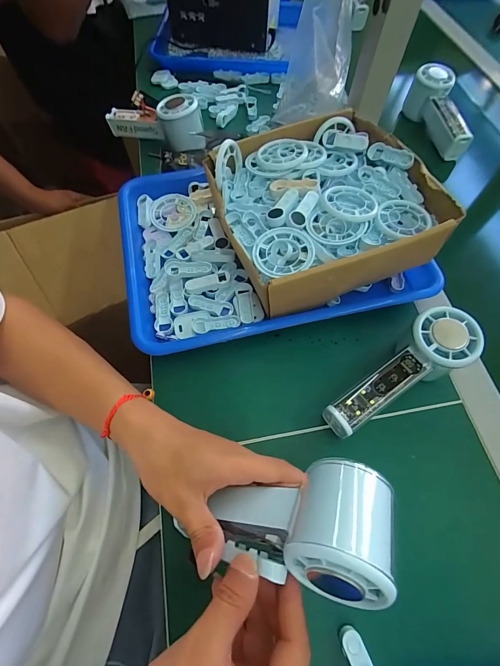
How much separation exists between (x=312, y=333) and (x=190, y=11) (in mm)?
641

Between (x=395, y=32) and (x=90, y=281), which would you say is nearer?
(x=395, y=32)

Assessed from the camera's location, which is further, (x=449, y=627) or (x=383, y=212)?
(x=383, y=212)

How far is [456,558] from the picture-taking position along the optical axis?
27.5cm

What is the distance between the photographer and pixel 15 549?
20.1 cm

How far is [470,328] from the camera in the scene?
0.925 feet

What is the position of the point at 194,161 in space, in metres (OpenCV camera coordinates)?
(-0.075, -0.233, 0.437)

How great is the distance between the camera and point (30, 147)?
1323 mm

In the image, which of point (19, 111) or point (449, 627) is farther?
point (19, 111)

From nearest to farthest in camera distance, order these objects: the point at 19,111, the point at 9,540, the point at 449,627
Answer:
the point at 9,540 < the point at 449,627 < the point at 19,111

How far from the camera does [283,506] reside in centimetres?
21.0

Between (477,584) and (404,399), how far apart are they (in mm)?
155

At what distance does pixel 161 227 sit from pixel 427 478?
15.77 inches

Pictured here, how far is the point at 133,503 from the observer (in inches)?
12.72

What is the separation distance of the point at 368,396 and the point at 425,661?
0.638ft

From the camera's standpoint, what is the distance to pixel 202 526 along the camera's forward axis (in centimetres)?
21.0

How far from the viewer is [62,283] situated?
0.675 metres

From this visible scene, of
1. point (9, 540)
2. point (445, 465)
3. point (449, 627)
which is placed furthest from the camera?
point (445, 465)

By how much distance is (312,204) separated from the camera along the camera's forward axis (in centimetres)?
32.6

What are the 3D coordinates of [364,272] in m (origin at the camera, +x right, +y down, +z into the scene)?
(0.109, -0.058, 0.308)

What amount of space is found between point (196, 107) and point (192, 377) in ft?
1.171

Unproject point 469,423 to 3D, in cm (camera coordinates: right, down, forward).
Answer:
(21.2, 8.8, 31.2)

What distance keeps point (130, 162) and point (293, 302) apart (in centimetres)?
66.1
